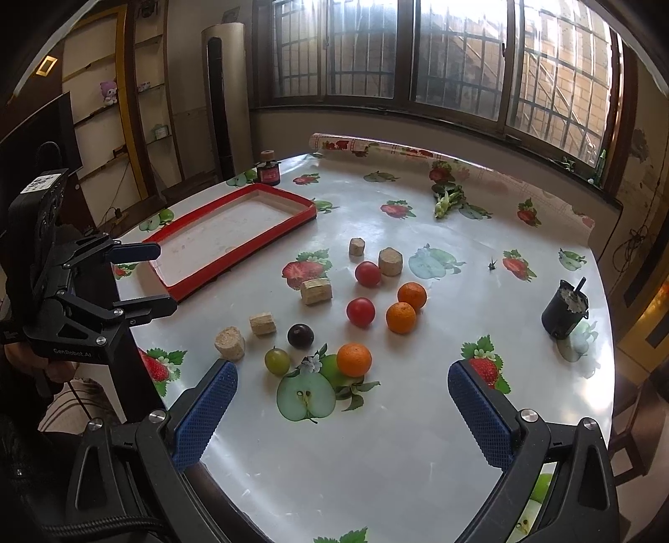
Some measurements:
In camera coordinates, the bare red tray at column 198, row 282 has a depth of 12.8 inches.
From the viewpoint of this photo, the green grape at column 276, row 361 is 9.4 inches away.
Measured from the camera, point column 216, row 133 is 65.0 inches away.
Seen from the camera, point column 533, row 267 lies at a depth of 15.2 inches.
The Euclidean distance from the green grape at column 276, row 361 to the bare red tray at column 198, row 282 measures 7.2 inches.
